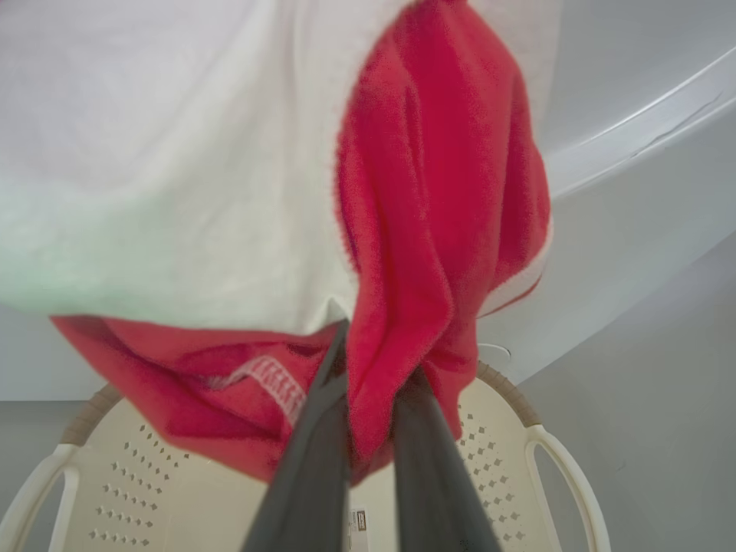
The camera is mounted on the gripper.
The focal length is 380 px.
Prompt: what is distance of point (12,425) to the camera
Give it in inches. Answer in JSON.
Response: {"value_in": 12}

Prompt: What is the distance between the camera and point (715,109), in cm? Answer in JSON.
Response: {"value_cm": 14}

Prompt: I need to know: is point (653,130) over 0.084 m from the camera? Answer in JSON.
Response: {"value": true}

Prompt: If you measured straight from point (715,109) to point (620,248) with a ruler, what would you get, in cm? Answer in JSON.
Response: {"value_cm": 8}

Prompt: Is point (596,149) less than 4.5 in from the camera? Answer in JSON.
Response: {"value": false}

